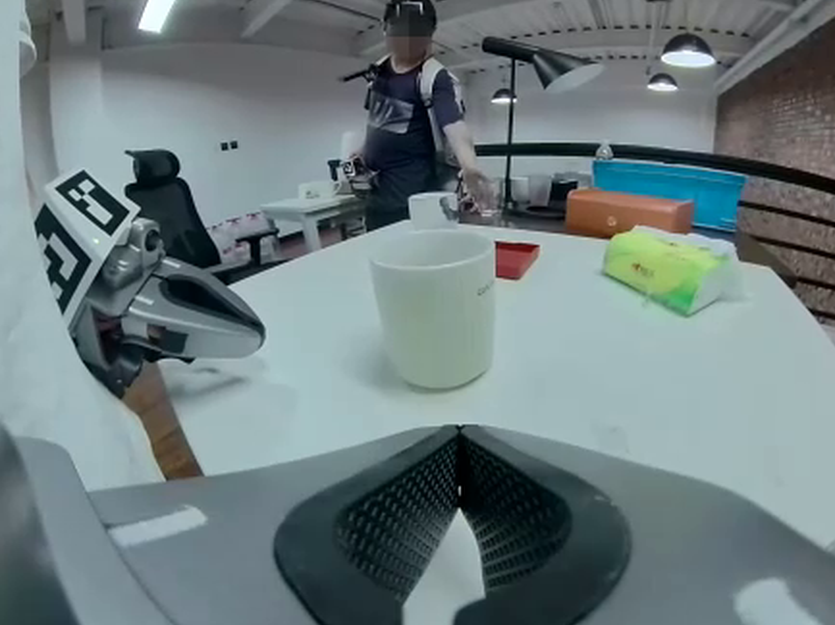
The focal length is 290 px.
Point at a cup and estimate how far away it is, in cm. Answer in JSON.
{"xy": [432, 305], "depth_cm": 17.4}
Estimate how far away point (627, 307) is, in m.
0.294
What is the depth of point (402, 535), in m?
0.065
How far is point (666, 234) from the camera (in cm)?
32.1
